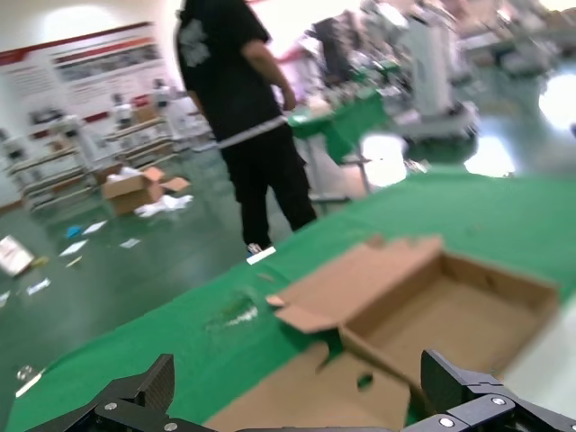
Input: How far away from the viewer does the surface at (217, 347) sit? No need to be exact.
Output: Roughly 2ft.
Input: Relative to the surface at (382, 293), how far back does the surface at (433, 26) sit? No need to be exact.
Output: Around 8ft, I think.
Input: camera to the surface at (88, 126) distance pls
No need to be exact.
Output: It's about 21ft away.
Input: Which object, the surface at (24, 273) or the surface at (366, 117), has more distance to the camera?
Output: the surface at (24, 273)
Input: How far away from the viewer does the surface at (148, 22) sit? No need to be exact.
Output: It's 20ft away.
